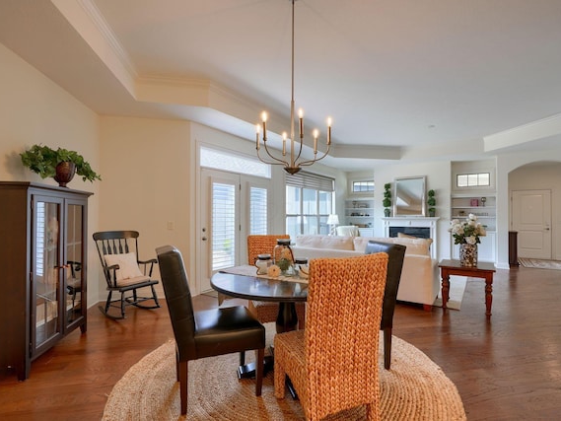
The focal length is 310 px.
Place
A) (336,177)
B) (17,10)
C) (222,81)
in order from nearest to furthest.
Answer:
(17,10)
(222,81)
(336,177)

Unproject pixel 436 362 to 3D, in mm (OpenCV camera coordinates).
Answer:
(1287, 1253, 2526)

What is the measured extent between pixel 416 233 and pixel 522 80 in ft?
16.1

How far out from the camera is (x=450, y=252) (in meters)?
7.64

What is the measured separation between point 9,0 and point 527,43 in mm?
4230

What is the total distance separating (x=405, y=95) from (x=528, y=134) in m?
3.20

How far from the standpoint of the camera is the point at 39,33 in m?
2.43

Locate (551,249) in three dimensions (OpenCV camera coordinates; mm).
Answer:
(7081, 1029, 7909)

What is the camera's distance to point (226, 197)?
516 cm

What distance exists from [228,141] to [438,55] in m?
3.22

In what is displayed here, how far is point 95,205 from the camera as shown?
419cm

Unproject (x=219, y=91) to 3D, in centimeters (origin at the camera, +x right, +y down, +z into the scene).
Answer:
(-79, -155, 405)

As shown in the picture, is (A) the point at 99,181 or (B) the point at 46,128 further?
(A) the point at 99,181

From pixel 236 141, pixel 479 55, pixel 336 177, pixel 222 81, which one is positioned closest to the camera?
pixel 479 55

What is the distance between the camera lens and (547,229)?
796 centimetres

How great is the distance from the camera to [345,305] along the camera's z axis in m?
1.62

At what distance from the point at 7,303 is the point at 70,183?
1681 millimetres

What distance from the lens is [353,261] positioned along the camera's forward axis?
5.19 ft

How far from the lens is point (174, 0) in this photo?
2402 mm

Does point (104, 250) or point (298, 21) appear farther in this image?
point (104, 250)

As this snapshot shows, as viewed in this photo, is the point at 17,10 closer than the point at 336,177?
Yes

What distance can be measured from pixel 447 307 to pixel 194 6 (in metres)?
4.29

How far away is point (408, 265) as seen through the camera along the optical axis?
3917 millimetres
